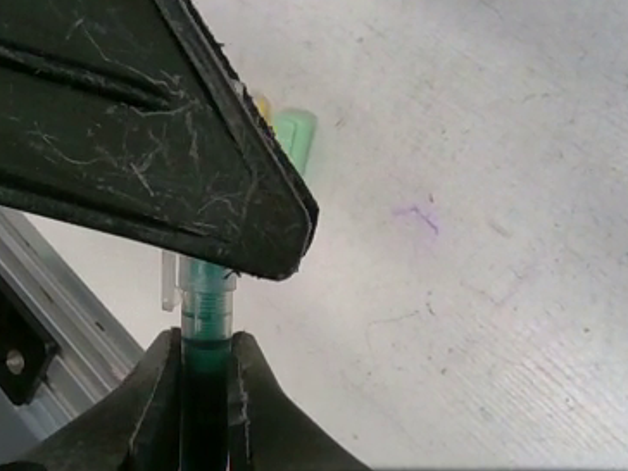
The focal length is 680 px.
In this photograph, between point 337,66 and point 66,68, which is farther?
point 337,66

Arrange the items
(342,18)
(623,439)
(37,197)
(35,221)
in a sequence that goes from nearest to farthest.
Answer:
(37,197), (623,439), (342,18), (35,221)

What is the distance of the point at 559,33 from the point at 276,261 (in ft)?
0.861

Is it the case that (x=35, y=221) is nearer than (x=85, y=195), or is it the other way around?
(x=85, y=195)

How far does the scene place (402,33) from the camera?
365 mm

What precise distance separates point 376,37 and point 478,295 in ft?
0.479

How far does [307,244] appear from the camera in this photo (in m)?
0.123

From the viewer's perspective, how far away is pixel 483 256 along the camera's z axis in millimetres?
349

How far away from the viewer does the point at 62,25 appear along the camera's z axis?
110mm

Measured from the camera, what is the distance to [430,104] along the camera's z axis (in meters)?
0.359

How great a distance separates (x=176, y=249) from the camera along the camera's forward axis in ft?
0.380

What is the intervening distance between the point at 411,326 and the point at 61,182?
27.8cm

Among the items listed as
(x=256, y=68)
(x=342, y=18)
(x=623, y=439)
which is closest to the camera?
(x=623, y=439)

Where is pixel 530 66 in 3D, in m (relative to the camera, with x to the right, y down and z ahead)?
(0.101, -0.079, 0.337)

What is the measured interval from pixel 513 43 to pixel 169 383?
28.1 cm

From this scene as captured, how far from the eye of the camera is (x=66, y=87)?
0.111m

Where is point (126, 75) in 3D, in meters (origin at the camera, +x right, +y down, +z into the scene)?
(-0.031, -0.027, 0.112)

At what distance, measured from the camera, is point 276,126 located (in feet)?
1.244

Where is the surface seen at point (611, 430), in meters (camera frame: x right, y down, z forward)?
(0.137, 0.091, 0.324)

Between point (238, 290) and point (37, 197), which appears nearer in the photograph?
point (37, 197)

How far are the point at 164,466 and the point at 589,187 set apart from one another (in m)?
0.274

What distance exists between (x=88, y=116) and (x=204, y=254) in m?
0.031

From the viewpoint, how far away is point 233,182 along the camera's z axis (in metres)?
0.116
